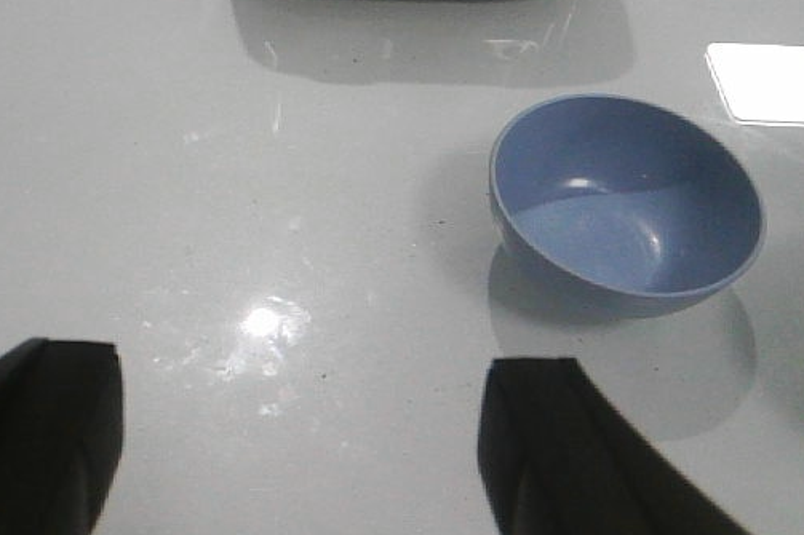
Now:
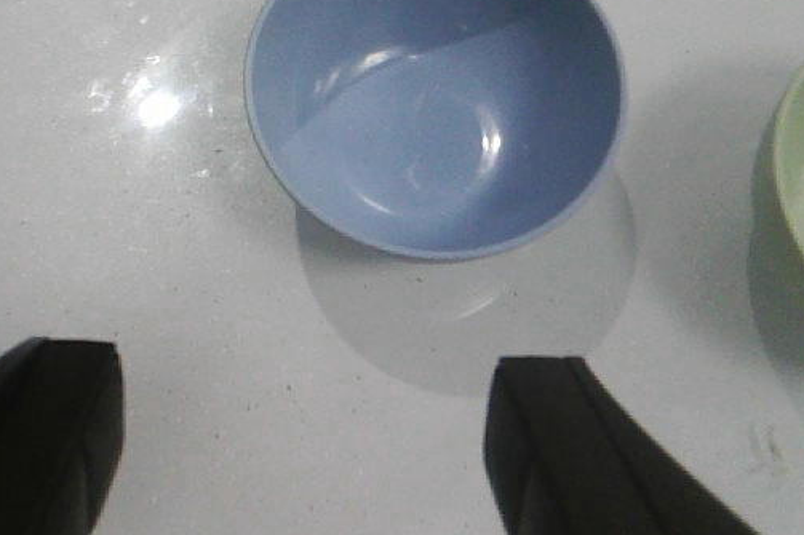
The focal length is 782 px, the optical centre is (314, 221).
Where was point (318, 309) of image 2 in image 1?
[499, 340]
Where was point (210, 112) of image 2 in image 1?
[438, 197]
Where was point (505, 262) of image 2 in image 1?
[651, 345]
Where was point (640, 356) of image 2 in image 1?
[754, 436]
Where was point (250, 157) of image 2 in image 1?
[463, 231]
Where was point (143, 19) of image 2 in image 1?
[401, 133]
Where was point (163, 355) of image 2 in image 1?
[378, 341]
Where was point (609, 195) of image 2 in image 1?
[739, 319]
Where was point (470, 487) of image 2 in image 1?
hidden
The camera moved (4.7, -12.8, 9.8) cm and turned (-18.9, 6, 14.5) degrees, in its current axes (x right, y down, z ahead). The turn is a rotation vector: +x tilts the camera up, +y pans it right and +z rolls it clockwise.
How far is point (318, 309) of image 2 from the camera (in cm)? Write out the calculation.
Same point in image 1: (499, 340)
Lens distortion: small
With the camera's turn undone = (499, 340) rotated by (18.9, -6, -14.5) degrees = (407, 42)
Shift in y = 42 - 309 = -267 px
Pixels from centre = 42 - 221 = -179 px
Depth = (focal length * move down - pixels from centre * move ahead) / shift = (782 * (-12.8) - (-179) * 9.8) / (-267) = (-10009.6 - (-1754.2)) / (-267) = -8255.4 / (-267) = 30.9 cm
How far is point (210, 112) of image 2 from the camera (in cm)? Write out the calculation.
Same point in image 1: (438, 197)
Lens distortion: small
With the camera's turn undone = (438, 197) rotated by (18.9, -6, -14.5) degrees = (317, -92)
Shift in y = -92 - 112 = -204 px
Pixels from centre = -92 - 221 = -313 px
Depth = (focal length * move down - pixels from centre * move ahead) / shift = (782 * (-12.8) - (-313) * 9.8) / (-204) = (-10009.6 - (-3067.4)) / (-204) = -6942.2 / (-204) = 34.0 cm
